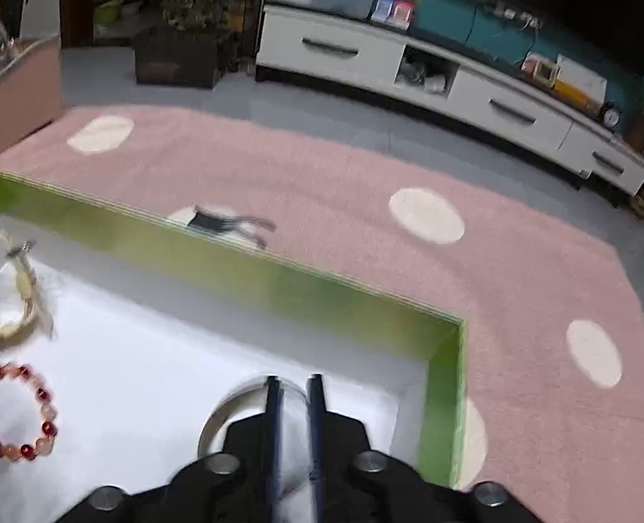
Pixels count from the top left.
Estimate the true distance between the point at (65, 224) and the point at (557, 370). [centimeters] 33 centimeters.
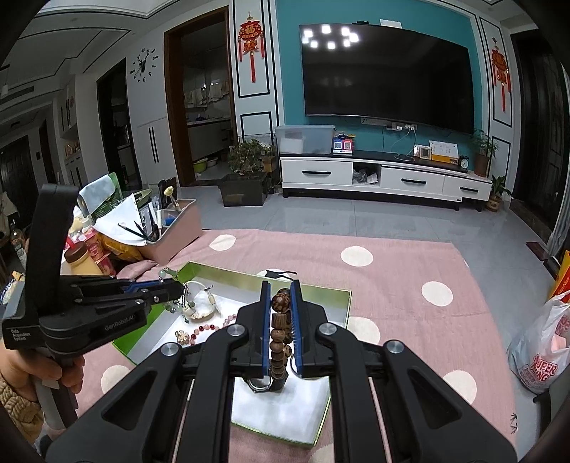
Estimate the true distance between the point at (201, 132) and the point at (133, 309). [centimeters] 335 centimeters.
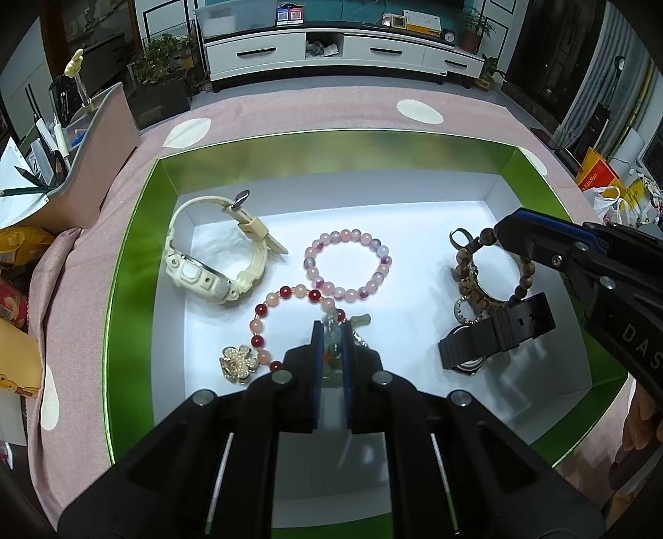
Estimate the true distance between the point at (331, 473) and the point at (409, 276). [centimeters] 14 centimeters.
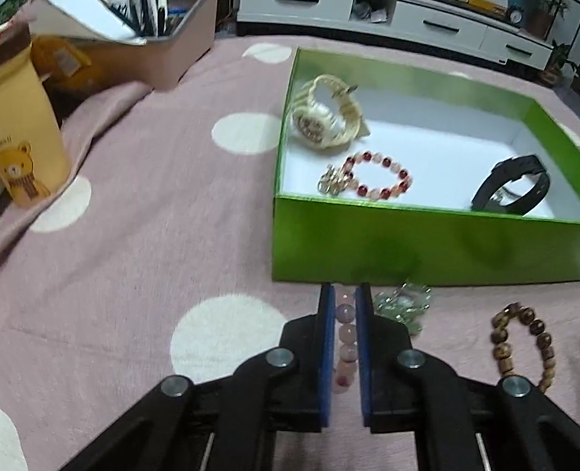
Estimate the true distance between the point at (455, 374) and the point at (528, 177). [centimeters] 33 centimeters.
